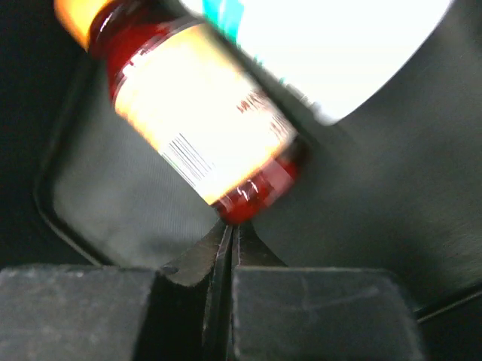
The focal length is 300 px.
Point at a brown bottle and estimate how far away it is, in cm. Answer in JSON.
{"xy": [179, 89], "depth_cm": 9.3}
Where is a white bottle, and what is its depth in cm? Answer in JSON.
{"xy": [335, 50], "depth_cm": 7.7}
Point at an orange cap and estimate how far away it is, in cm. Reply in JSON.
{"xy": [76, 14], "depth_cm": 9.8}
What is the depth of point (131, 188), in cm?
16.7
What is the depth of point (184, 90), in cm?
9.3
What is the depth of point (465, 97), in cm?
10.5
